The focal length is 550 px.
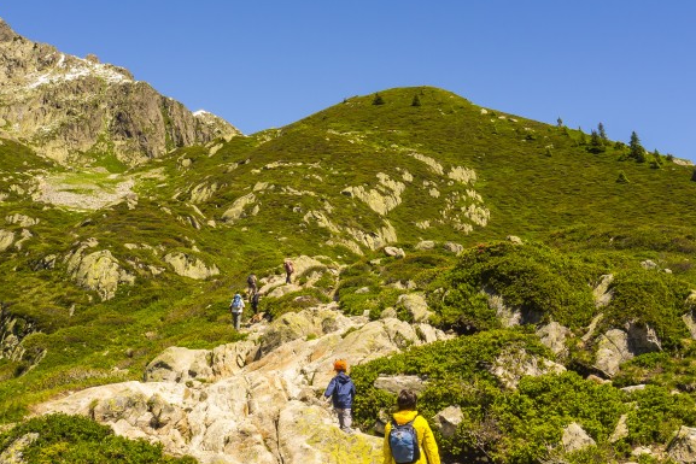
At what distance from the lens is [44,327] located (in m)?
34.2

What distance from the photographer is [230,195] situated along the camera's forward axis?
75340mm

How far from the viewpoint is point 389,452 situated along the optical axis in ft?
36.4

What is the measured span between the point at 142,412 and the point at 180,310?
65.9ft

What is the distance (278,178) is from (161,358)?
193 feet

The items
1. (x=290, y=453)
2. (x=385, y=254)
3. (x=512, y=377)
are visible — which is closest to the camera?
(x=290, y=453)

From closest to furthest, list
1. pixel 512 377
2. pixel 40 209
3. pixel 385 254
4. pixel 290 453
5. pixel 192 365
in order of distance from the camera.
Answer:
1. pixel 290 453
2. pixel 512 377
3. pixel 192 365
4. pixel 385 254
5. pixel 40 209

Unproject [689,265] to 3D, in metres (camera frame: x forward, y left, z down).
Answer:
(35.26, -21.57, 2.24)

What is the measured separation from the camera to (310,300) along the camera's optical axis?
3017 cm

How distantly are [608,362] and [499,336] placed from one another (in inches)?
161

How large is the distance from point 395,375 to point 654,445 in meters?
7.01

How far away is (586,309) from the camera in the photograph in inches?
827

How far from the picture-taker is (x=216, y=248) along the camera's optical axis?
53444 mm

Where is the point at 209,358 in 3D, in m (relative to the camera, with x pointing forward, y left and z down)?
(22.30, 5.71, 5.25)

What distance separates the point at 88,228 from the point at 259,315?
3444 centimetres

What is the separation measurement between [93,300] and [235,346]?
67.2 feet

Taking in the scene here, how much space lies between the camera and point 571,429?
14221 millimetres

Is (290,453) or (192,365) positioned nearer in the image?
(290,453)

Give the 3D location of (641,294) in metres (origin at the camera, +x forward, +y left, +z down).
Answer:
(20.40, -10.78, 2.37)

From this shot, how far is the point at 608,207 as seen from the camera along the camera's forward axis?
263 ft

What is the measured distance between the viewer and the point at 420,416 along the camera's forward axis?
1123 cm

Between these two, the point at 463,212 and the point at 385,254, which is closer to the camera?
the point at 385,254
